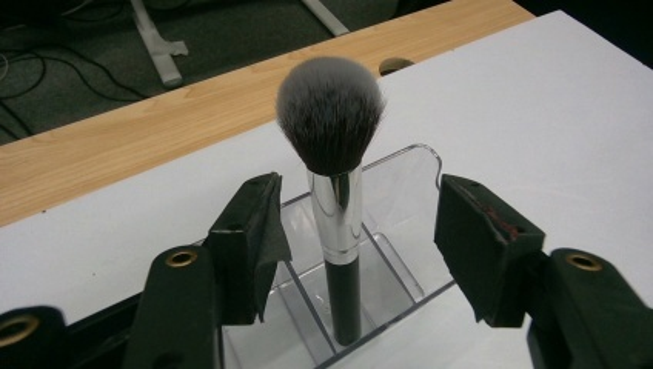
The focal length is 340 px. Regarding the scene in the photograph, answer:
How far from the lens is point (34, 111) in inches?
45.38

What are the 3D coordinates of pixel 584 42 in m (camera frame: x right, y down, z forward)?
(0.303, -0.168, 0.390)

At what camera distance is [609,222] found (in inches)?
10.44

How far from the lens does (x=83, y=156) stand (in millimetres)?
284

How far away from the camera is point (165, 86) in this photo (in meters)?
1.247

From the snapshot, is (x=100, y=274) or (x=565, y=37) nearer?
(x=100, y=274)

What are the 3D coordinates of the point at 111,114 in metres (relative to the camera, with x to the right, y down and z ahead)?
(-0.201, -0.066, 0.310)

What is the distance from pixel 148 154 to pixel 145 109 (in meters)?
0.054

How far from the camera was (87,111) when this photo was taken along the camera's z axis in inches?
46.06

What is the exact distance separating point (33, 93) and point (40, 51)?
23.1cm

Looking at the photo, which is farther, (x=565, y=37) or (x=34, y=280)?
(x=565, y=37)

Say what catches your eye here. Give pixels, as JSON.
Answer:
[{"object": "clear acrylic organizer", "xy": [401, 231]}]

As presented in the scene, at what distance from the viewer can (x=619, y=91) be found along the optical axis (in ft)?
1.141

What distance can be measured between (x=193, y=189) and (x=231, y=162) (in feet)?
0.121

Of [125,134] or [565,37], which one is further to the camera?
[565,37]

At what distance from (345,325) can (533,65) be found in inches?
13.78

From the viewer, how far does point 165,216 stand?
0.241m

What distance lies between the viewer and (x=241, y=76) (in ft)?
1.151
